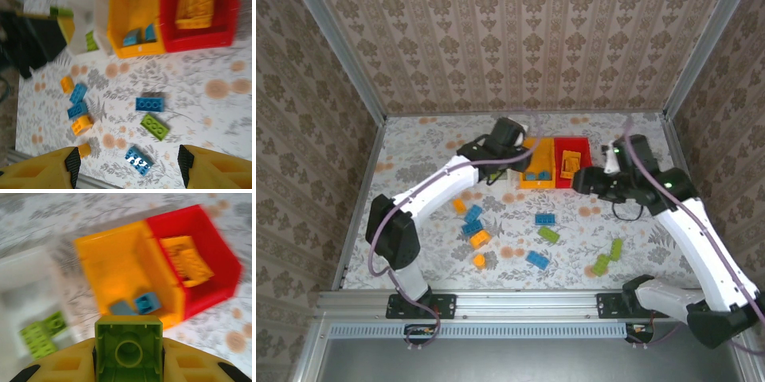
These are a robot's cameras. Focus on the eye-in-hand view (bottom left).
| the white bin @ x=17, y=275 camera depth (centimetres) | 24.7 |
| the lime green lego @ x=128, y=336/the yellow-orange bin @ x=116, y=267 closer to camera | lime green lego |
| closest between the orange lego @ x=185, y=261 and the spot at pixel x=78, y=205 | orange lego @ x=185, y=261 |
| camera depth of the red bin @ x=214, y=250 (centimetres) | 29.1 |
